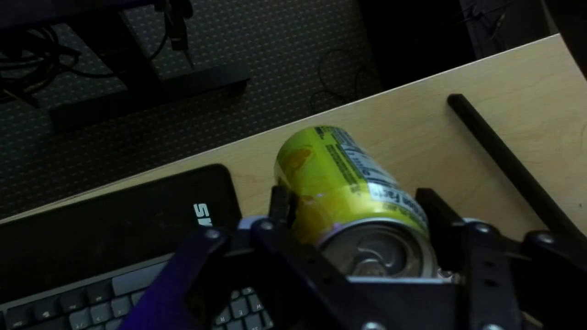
[INFO] closest to lens, the surface at column 273, row 127 or the surface at column 497, row 288: The surface at column 497, row 288
[INFO] Distance (the surface at column 203, row 129, the surface at column 223, row 199): 81.1 centimeters
[INFO] the surface at column 203, row 129 distance from lens: 114.1 centimeters
[INFO] distance from camera to the surface at column 223, row 199: 38.0 centimeters
